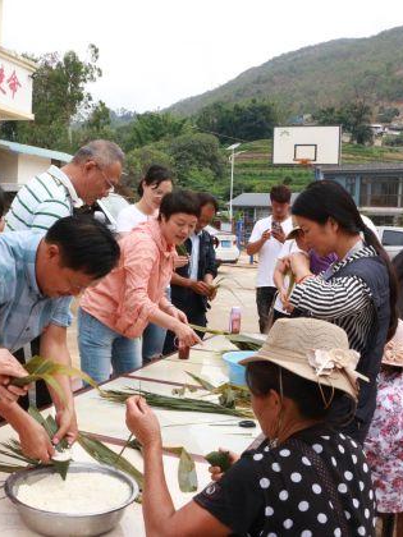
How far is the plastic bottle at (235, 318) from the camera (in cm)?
368.0
